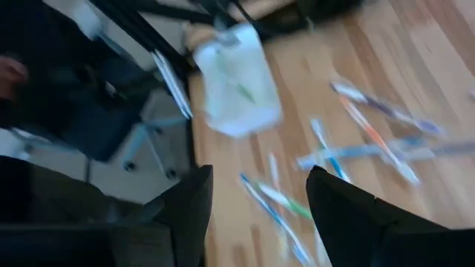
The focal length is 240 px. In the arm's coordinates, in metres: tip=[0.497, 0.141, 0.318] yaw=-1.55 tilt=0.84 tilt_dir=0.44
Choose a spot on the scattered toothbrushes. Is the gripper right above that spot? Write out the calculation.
Scattered toothbrushes: at (335, 162)
Where the gripper would land: (329, 217)
Error right in the picture ≈ 0.022 m
Error up in the picture ≈ 0.086 m
Picture right, in the arm's axes = (cos(yaw), sin(yaw)) = (cos(-1.55), sin(-1.55)) = (0.021, -1.000)
Picture up, in the arm's axes = (-sin(yaw), cos(yaw)) = (1.000, 0.021)
Move = error right × picture right + error up × picture up = 0.022 × (0.021, -1.000) + 0.086 × (1.000, 0.021) = (0.086, -0.020) m
Goal = tip + move = (0.497, 0.141) + (0.086, -0.020) = (0.583, 0.121) m
Distance to move = √(0.086² + (-0.020)²) = 0.088 m
Lined up (within 0.02 m)? 0.088 ≥ 0.02, so no
